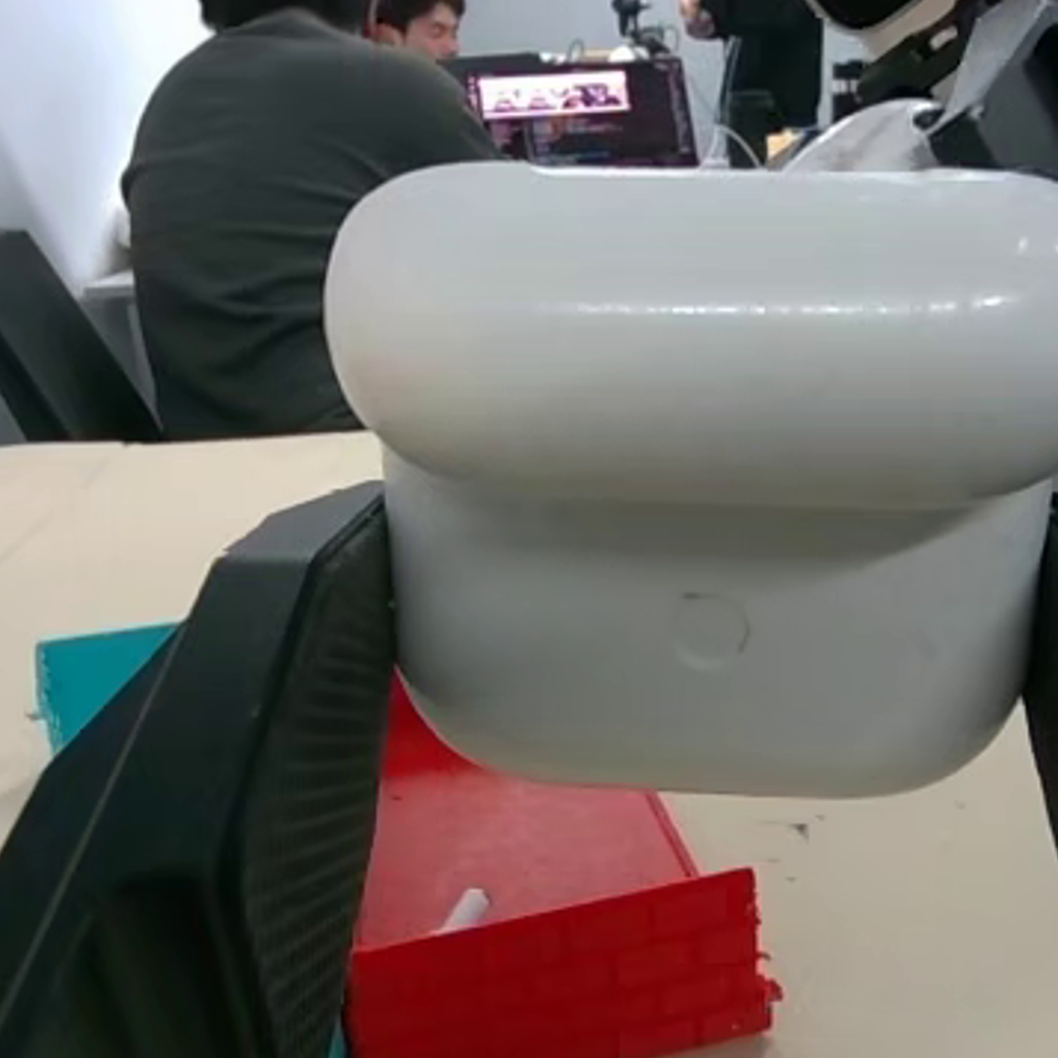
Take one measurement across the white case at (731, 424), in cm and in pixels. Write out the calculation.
Real span ≈ 4.8 cm
Edge pixels: (724, 792), (736, 172)
Span in the image = √((736 − 724)² + (792 − 172)²) = 620 px
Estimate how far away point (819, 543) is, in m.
0.085
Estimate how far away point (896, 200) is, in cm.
8.1
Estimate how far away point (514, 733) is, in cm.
9.5
